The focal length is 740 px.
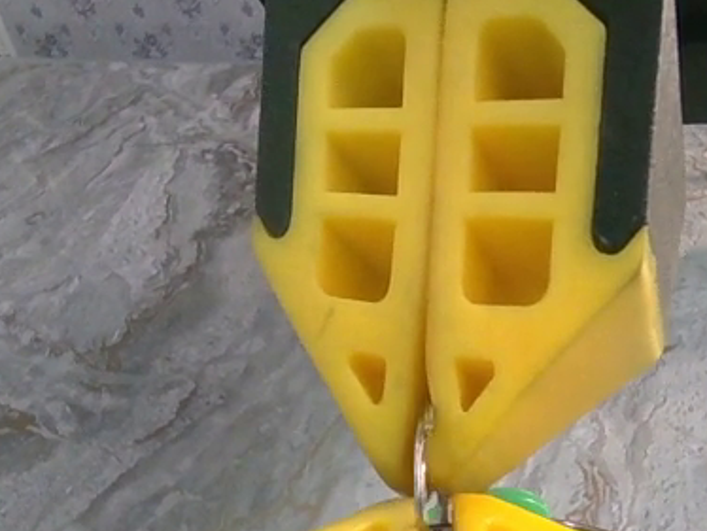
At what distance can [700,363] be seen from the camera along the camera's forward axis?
33.6 cm

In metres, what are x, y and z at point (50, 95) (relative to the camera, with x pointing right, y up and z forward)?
(-0.255, 0.144, 0.650)

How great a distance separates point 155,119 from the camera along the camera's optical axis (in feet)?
1.948

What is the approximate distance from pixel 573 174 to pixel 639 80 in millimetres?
12

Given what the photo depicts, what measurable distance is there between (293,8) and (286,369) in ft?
0.931

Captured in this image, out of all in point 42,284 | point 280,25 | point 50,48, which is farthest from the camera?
point 50,48

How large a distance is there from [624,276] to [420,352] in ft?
0.085

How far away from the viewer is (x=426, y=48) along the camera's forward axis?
0.091m

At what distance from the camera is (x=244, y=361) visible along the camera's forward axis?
0.377 metres

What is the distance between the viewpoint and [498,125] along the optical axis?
0.085 metres

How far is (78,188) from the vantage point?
0.527m

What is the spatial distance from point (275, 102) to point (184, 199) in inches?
16.26

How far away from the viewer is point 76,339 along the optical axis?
1.337 ft

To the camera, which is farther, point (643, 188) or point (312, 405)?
point (312, 405)

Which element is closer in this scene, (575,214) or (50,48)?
(575,214)

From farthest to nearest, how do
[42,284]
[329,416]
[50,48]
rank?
[50,48], [42,284], [329,416]

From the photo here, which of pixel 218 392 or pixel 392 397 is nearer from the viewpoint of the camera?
pixel 392 397

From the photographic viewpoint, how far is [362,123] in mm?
94

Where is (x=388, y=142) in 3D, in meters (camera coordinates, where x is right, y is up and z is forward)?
(0.005, 0.015, 0.094)

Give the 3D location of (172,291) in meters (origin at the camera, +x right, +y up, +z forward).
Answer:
(-0.100, -0.015, 0.427)

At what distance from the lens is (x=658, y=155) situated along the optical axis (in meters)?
0.081

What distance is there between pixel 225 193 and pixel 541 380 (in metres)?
0.433

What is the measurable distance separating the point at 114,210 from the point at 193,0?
1.060ft
